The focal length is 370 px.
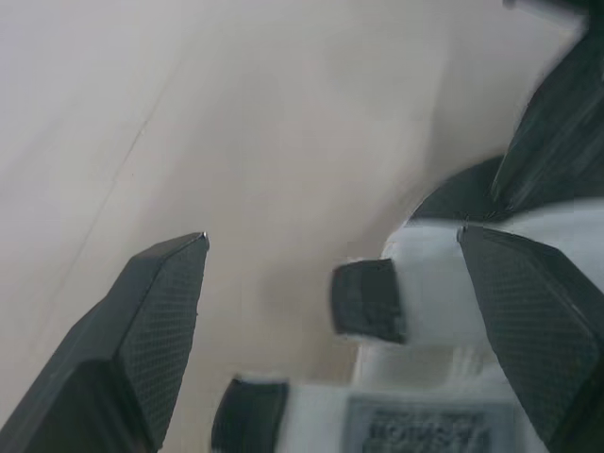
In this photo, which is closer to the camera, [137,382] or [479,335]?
[137,382]

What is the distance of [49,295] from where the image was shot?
144 mm

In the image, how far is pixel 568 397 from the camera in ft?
0.20

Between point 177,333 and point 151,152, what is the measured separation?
0.12 metres

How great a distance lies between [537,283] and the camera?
6.8cm

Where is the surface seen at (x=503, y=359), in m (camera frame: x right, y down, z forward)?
(0.044, 0.029, 0.081)

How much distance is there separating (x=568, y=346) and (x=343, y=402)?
48mm

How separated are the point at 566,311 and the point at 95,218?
168 mm

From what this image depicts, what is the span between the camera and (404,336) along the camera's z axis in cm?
9.7

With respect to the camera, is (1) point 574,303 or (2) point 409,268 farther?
(2) point 409,268

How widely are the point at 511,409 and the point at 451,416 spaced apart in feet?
0.04

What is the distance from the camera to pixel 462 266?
0.10 meters

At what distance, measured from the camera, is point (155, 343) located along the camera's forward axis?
66 millimetres

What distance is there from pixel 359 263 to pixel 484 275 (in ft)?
0.12

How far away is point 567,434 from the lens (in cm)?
6.2

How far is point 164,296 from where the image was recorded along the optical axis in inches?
2.77

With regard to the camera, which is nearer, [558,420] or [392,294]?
[558,420]

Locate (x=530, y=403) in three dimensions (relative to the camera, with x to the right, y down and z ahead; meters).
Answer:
(0.044, 0.034, 0.071)

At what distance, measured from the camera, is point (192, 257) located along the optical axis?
88mm

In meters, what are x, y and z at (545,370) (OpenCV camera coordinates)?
(0.044, 0.026, 0.067)
